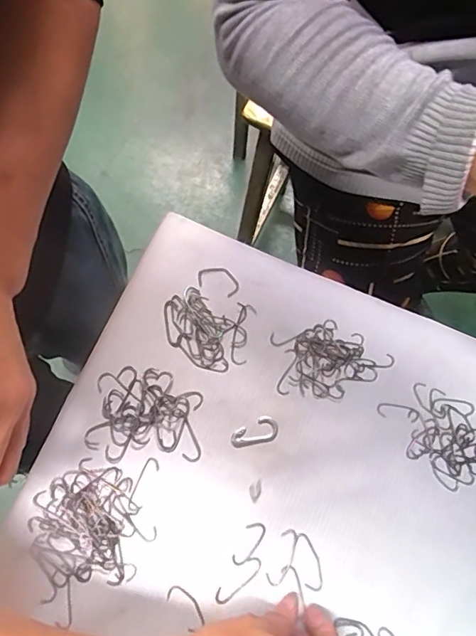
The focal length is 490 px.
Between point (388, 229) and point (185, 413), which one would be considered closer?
point (185, 413)

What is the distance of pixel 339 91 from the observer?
0.29 m

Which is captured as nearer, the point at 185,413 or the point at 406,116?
the point at 406,116

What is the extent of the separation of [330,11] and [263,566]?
378 millimetres

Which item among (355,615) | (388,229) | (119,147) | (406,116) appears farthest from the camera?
(119,147)

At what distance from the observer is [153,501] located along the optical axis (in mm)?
377

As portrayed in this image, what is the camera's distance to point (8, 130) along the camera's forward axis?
26.0 centimetres

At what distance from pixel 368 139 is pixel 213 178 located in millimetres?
1094

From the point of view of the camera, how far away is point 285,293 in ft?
1.40

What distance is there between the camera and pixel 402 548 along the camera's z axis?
37.4 centimetres

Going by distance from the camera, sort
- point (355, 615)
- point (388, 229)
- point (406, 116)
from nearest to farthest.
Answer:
point (406, 116) → point (355, 615) → point (388, 229)

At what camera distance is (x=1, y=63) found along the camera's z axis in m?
0.25

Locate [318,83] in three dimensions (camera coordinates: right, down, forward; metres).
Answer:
(0.048, -0.139, 0.294)

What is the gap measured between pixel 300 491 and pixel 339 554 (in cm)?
5.3

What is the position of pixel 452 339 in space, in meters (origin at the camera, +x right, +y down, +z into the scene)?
(0.184, 0.019, 0.423)

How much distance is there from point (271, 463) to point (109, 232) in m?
0.28

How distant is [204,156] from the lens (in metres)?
1.38

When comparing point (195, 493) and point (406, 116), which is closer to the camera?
point (406, 116)

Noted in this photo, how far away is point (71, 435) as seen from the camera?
1.258ft

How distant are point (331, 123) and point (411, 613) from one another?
349 millimetres

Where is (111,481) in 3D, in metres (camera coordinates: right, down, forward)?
(-0.097, 0.126, 0.378)

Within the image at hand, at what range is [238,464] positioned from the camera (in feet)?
1.26

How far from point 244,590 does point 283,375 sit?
0.16 metres
